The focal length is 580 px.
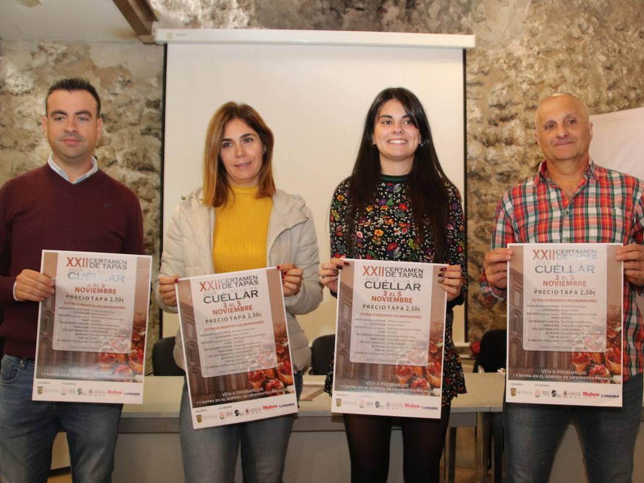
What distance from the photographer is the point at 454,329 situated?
14.7 ft

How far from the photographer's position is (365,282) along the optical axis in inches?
71.6

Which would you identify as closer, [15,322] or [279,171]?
[15,322]

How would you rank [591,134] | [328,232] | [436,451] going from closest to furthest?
1. [436,451]
2. [591,134]
3. [328,232]

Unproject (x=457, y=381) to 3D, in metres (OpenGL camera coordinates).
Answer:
(0.45, -0.47, -1.93)

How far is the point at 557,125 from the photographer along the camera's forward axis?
81.7 inches

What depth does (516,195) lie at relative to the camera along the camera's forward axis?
2098 millimetres

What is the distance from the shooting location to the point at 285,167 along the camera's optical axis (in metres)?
4.37

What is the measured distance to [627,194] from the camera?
197 cm

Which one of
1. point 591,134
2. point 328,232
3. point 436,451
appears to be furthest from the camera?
point 328,232

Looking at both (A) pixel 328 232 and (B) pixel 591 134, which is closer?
(B) pixel 591 134

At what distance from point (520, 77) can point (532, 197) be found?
2932mm

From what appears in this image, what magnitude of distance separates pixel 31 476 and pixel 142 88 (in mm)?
3260

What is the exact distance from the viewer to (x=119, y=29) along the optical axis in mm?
4270

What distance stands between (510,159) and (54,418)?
3.79m

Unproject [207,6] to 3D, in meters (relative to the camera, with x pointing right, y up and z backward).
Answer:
(-0.90, 1.85, -4.59)

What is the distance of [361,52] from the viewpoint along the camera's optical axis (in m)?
4.38

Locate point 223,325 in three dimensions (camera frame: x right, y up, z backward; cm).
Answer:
(-31, -27, -183)

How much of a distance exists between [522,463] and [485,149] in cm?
311

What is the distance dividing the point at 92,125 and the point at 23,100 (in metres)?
2.73

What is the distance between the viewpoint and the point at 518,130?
15.2 feet

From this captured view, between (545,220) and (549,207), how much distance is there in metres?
0.05

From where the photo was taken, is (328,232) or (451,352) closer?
(451,352)
